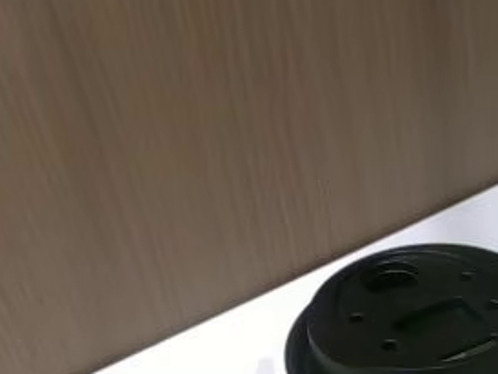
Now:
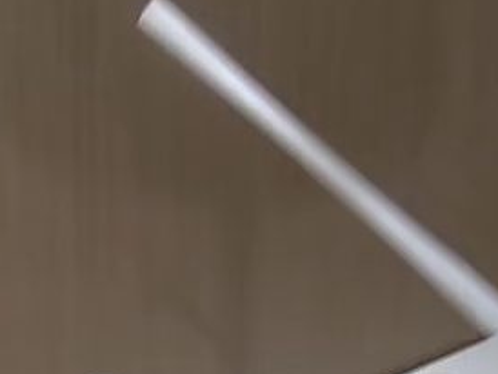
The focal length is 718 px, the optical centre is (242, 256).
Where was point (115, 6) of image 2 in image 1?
out of view
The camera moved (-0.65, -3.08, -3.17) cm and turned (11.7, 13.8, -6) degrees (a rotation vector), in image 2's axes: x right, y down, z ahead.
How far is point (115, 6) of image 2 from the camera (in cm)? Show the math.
Match in image 1: out of view, so can't triangulate
Depth ≈ 33.3 cm
